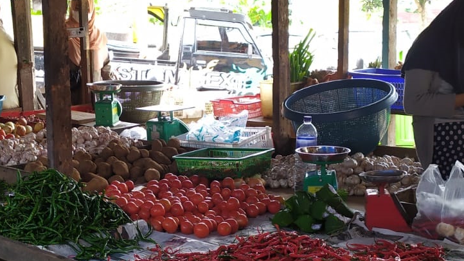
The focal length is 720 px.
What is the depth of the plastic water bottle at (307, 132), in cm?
446.9
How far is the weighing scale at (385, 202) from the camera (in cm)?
316.0
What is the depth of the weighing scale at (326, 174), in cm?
359.8
